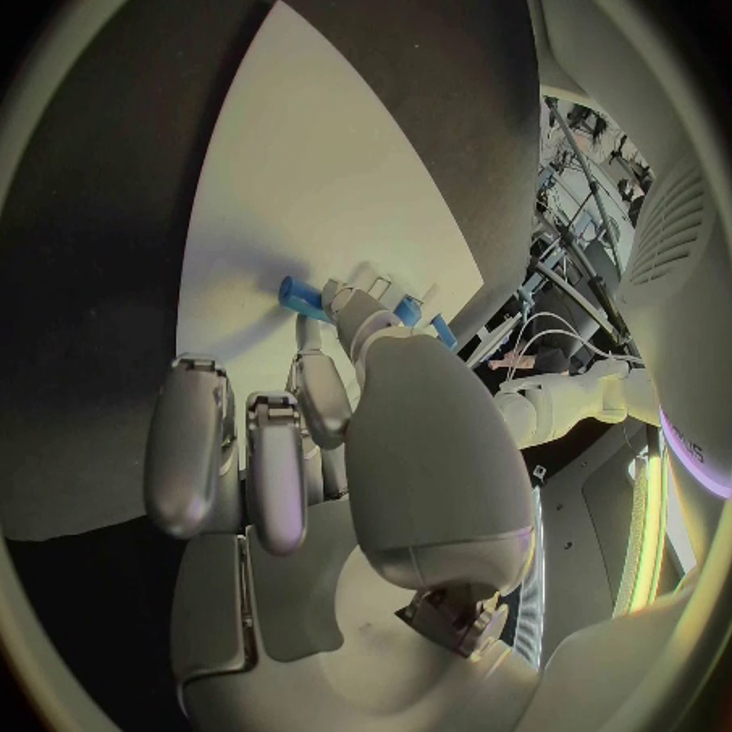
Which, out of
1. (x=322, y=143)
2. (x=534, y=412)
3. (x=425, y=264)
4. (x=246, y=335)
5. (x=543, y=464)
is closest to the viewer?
(x=322, y=143)

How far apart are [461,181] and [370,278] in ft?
0.326

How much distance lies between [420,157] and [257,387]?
0.188 meters

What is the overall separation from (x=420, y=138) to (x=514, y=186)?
0.171 metres

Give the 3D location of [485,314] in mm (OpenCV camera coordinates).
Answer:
(337, -117, 553)

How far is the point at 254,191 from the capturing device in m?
0.074

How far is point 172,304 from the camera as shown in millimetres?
83

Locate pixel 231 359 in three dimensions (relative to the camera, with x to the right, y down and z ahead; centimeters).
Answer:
(-9.3, -0.4, 13.3)

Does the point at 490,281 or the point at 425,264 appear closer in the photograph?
the point at 425,264

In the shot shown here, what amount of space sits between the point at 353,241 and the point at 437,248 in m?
0.098

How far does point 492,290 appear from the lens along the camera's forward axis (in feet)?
1.378

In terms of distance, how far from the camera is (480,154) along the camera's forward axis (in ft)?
0.419

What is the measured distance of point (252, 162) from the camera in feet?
0.214

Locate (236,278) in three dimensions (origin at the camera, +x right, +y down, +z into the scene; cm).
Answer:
(-6.7, -3.7, 9.7)

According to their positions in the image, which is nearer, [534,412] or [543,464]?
[534,412]

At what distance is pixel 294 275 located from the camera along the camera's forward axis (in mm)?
121

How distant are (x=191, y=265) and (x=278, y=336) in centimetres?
7.8

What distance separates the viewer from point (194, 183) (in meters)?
0.057

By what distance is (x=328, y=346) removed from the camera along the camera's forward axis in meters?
0.197

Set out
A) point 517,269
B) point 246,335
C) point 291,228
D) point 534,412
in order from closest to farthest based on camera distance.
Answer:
point 291,228, point 246,335, point 534,412, point 517,269

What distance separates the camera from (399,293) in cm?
17.3

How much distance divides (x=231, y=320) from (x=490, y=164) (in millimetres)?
225

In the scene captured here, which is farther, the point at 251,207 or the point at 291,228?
the point at 291,228
